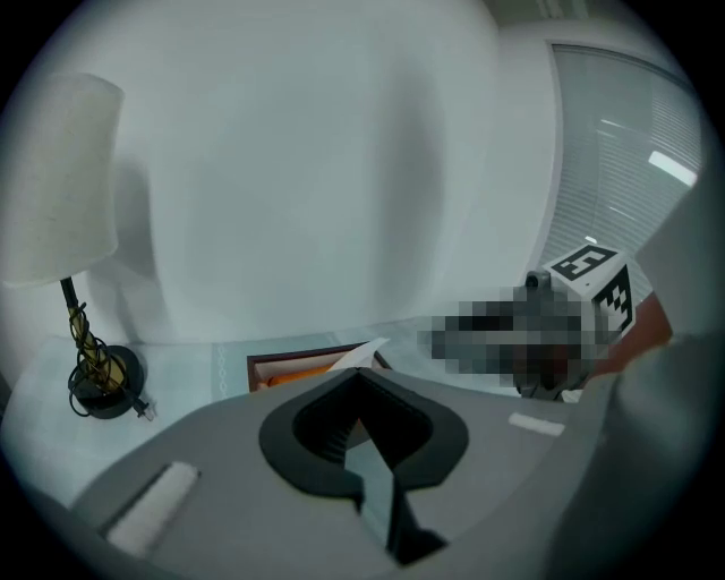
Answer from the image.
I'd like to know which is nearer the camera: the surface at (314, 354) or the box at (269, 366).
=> Closer: the box at (269, 366)
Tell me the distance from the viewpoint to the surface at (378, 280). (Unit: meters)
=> Looks like 0.47 m.
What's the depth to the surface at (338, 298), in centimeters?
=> The depth is 41 cm.
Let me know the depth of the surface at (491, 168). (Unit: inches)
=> Approximately 20 in.
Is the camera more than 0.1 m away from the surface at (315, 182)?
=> Yes.
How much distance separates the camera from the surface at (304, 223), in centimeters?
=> It's roughly 29 cm from the lens.
